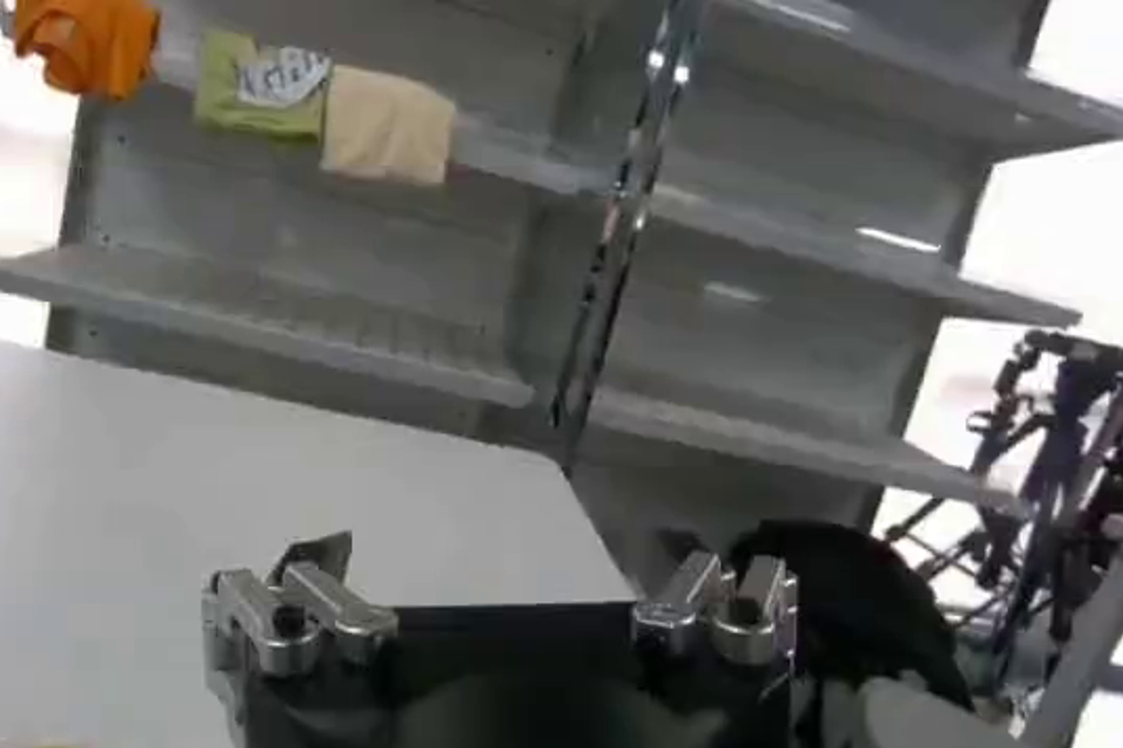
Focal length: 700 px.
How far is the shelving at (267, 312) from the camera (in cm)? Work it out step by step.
True size: about 86.0 cm
Edge pixels: (20, 257), (509, 367)
Apparent size = sqrt((509 - 20)^2 + (367 - 257)^2) = 501 px
Distance from the camera = focal length * true size / apparent size = 700 * 86.0 / 501 = 120.2 cm
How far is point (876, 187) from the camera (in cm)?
157.7
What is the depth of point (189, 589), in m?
0.327
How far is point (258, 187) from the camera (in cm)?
141.3
